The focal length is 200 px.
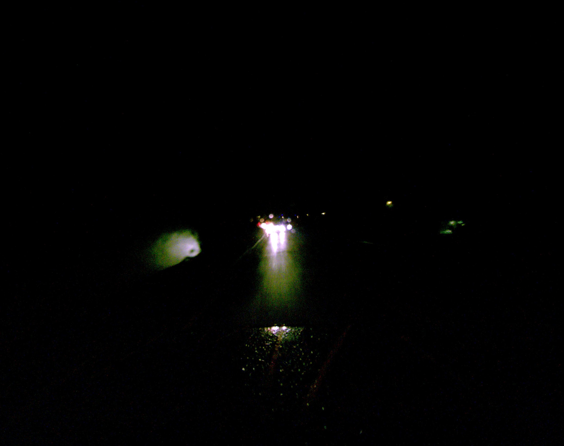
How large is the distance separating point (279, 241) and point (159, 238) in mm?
12265

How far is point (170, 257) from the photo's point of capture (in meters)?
6.81

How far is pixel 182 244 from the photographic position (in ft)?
26.6

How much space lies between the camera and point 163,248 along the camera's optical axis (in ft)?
21.4

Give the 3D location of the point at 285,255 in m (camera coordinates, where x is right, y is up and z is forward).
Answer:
(0.13, -1.55, 10.02)

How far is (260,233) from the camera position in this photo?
29.6 meters

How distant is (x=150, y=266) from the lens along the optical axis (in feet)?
18.2

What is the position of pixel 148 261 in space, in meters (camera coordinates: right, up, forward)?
(-3.79, -1.01, 5.57)

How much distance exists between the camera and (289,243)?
15041mm

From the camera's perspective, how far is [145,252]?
5488 mm

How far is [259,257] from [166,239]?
4319 millimetres

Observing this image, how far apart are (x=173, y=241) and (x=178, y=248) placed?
51 cm

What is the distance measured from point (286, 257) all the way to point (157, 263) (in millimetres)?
5268

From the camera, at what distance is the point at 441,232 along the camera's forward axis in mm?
60961

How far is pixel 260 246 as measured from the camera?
14.3 metres

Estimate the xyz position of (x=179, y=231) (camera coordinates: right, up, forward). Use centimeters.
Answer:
(-412, -26, 786)
